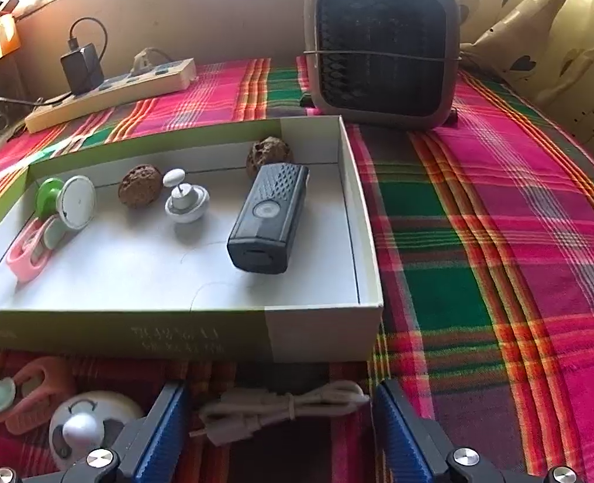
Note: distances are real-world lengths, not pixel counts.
the spot at (360, 392) → the spot at (429, 93) length: 0.22 meters.
depth reading for the spot at (360, 392): 0.12 meters.
the spot at (463, 42) depth (from camera): 0.43 meters.
